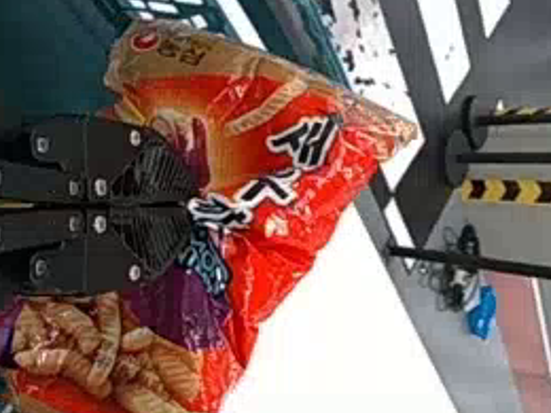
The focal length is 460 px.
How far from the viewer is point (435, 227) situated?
243.2 centimetres

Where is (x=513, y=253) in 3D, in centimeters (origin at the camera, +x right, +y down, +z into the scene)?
(146.2, 28.8, 265.6)

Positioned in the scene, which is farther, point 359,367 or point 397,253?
point 397,253

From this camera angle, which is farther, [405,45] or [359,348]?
[405,45]

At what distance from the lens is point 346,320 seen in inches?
22.91

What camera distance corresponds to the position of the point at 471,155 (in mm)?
2415

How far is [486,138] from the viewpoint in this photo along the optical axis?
2.79 meters

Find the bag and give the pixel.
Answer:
(295,217)

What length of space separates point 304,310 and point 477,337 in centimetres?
296.5

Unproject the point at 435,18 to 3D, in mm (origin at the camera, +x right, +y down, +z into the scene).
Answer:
(818, -968, 2258)

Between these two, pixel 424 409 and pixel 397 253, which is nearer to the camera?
pixel 424 409

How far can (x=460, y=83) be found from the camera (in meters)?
2.54

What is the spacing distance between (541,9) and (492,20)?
1.21 meters

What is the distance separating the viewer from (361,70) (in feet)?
6.02

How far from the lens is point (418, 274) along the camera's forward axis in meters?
2.32

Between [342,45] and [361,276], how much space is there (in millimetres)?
1345

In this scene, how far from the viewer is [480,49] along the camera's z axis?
271.5 cm

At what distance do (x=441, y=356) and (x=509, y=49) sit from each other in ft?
7.19
